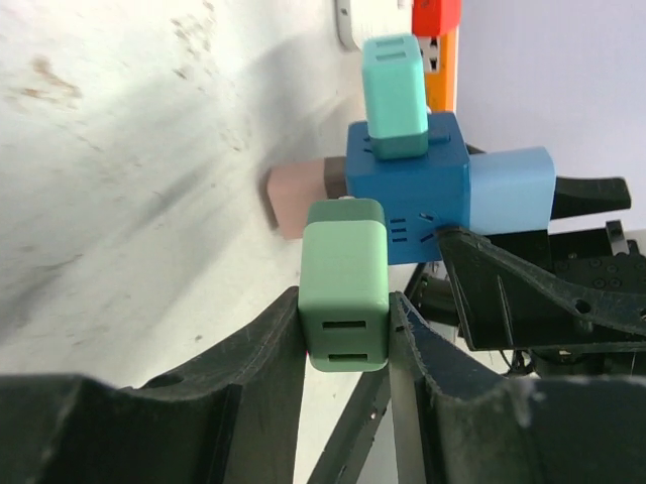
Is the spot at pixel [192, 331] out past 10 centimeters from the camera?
yes

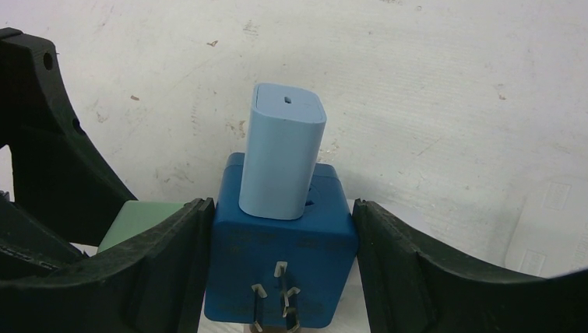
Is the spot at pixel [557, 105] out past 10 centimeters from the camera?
yes

